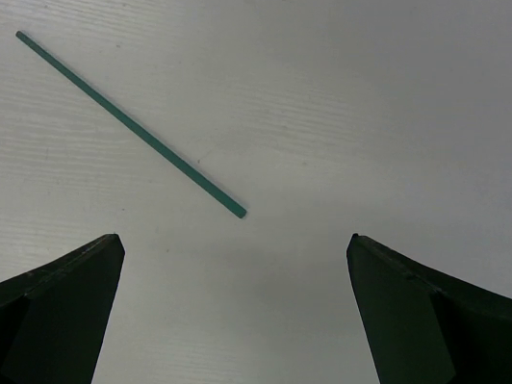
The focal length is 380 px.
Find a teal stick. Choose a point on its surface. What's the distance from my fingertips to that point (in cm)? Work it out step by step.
Where the fingertips would meet: at (232, 243), depth ≈ 14.9 cm
Teal stick: at (192, 172), depth ≈ 26.6 cm
Ahead = object depth - fingertip depth = 26.6 - 14.9 = 11.7 cm
Right of the fingertips ≈ -2.8 cm
Down from the fingertips ≈ -3.3 cm
Straight-line distance = √(ahead² + right² + down²) = √(11.7² + (-2.8)² + (-3.3)²) = 12.5 cm
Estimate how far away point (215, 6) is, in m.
0.246
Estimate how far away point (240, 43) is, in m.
0.252
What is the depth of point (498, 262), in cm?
30.6
